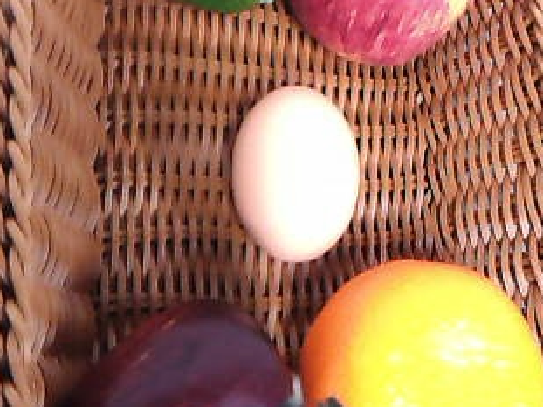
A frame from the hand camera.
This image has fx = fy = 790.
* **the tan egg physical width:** 4.2 cm
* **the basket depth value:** 28.2 cm
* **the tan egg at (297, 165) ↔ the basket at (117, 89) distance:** 7.5 cm
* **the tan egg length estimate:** 5.9 cm
